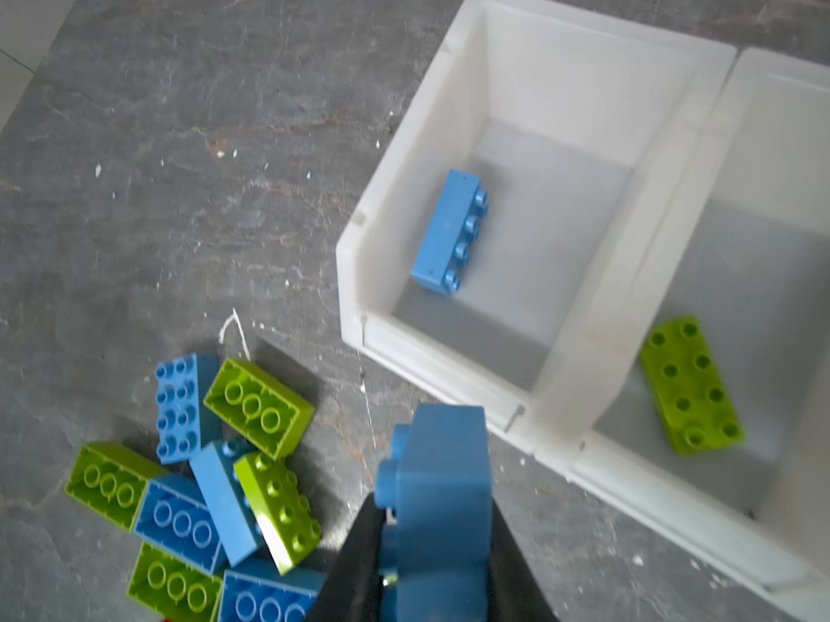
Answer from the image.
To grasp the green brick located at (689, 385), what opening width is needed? Approximately 0.033 m.
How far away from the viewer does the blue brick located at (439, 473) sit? 0.070 m from the camera.
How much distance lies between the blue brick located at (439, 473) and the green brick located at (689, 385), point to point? 0.166 m
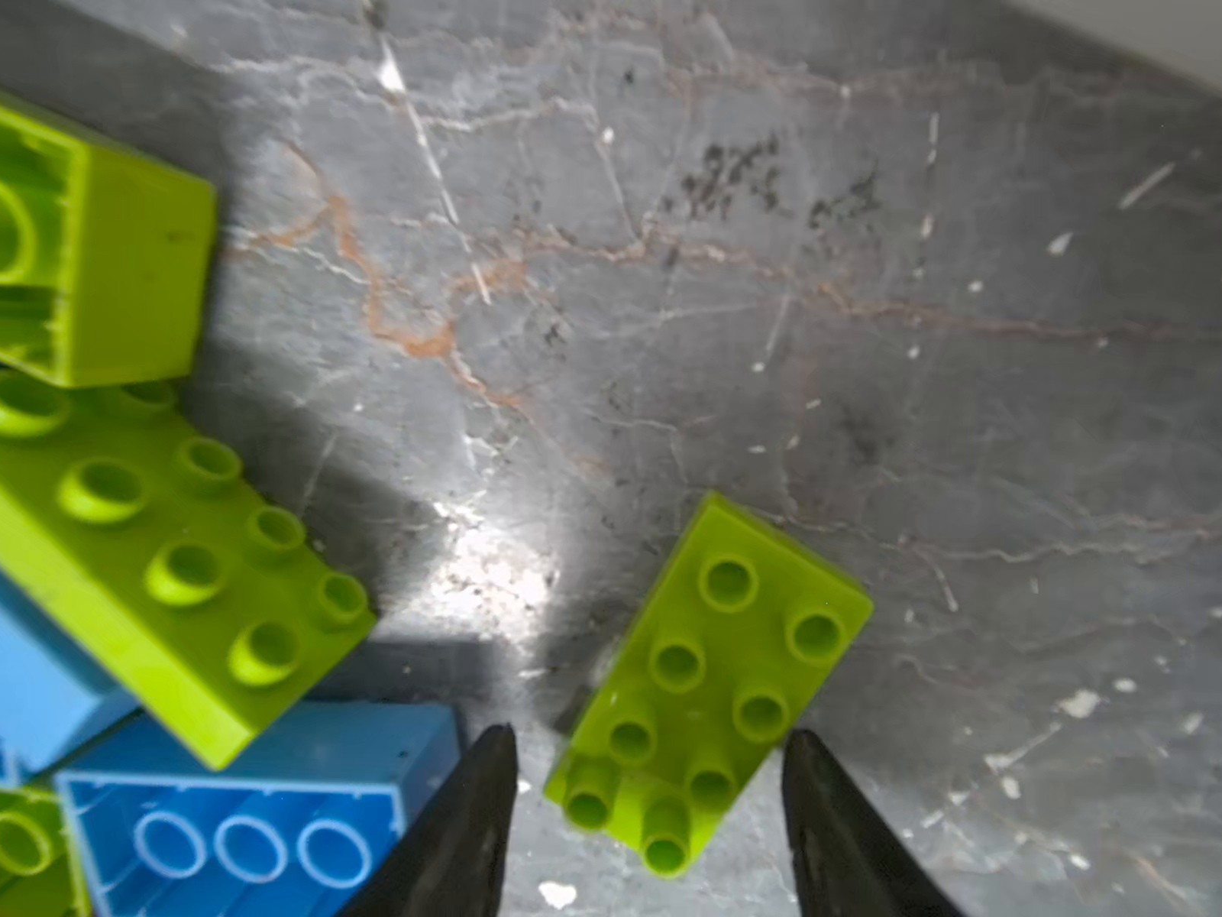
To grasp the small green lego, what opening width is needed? Approximately 0.031 m.
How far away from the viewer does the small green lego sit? 0.087 m from the camera.
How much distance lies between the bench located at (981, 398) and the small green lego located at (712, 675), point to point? 0.062 m
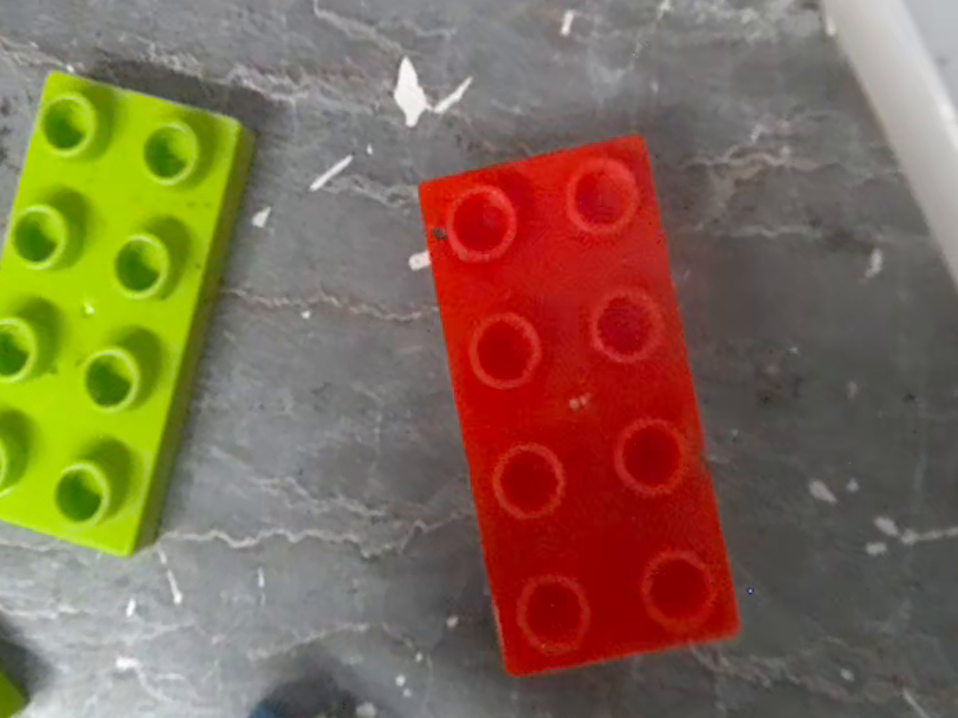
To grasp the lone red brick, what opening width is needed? Approximately 0.031 m.
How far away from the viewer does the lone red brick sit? 0.122 m from the camera.
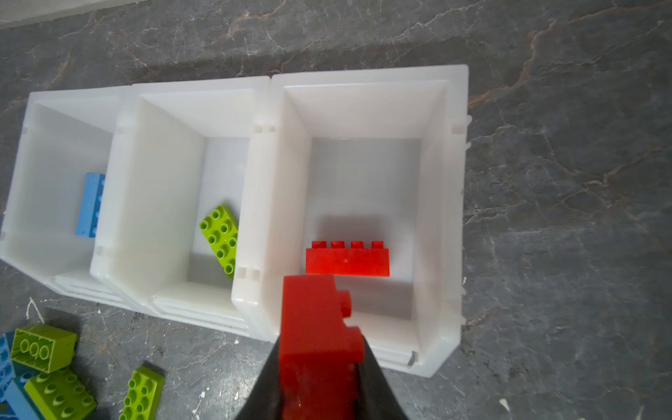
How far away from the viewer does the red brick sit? 0.175 m from the camera.
